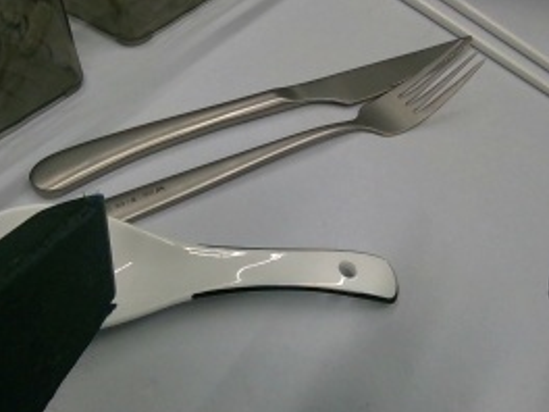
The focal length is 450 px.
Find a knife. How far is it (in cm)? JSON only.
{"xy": [354, 86], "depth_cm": 22.2}
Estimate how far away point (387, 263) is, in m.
0.162
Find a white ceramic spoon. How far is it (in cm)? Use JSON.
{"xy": [169, 271], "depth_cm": 15.0}
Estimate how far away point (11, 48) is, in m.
0.171
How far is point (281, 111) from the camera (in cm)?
20.9
